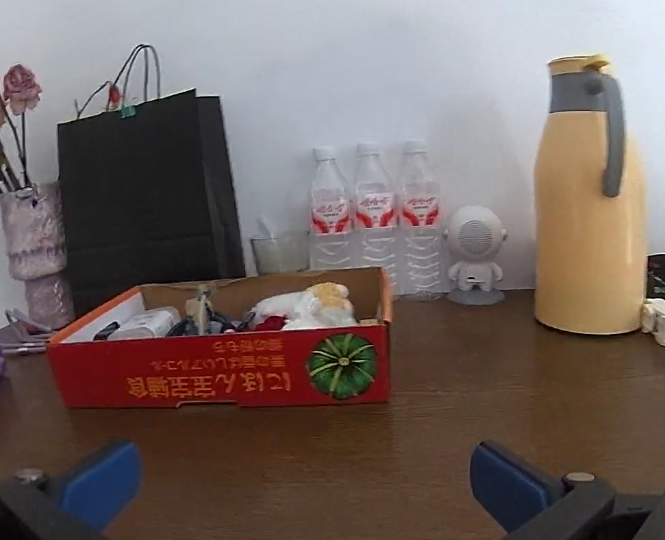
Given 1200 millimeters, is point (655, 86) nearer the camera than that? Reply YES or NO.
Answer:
YES.
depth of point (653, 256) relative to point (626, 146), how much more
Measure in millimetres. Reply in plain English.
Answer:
Estimated 182 millimeters.
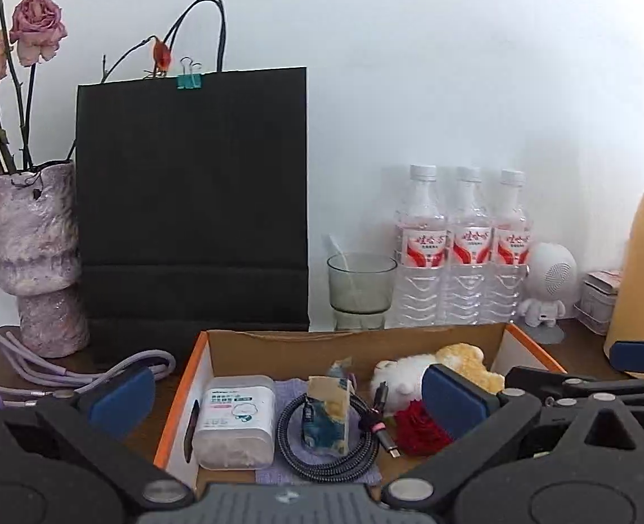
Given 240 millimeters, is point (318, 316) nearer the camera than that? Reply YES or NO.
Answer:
NO.
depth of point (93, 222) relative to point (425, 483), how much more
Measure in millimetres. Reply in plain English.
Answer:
Estimated 344 millimeters.
